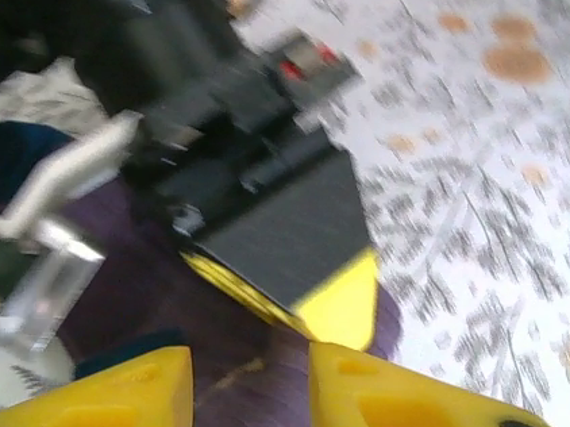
Camera-to-pixel (545,0) range?

about 15 inches

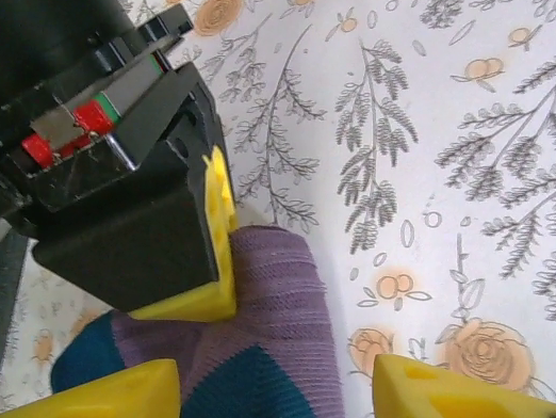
Camera-to-pixel (221,13) range?

about 11 inches

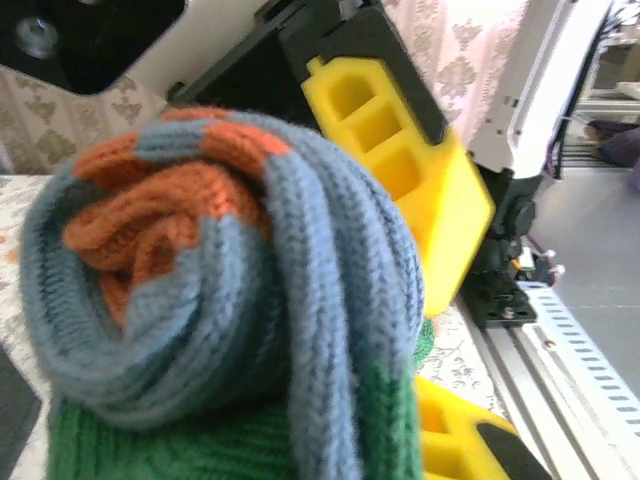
Camera-to-pixel (617,272) range?

about 20 inches

